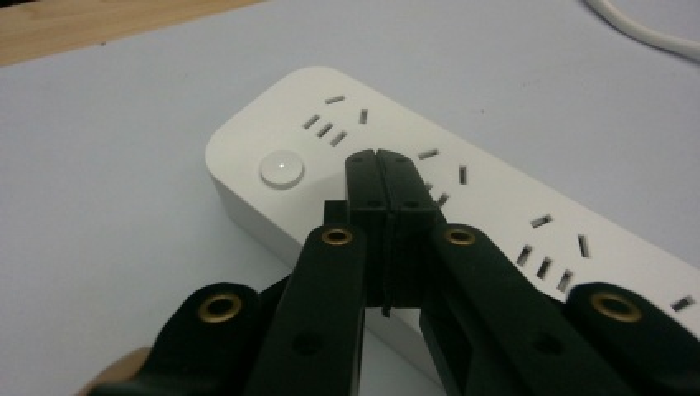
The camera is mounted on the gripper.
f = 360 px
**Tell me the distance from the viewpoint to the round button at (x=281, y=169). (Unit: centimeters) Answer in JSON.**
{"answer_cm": 12.6}

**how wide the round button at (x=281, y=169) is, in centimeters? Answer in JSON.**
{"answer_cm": 1.5}

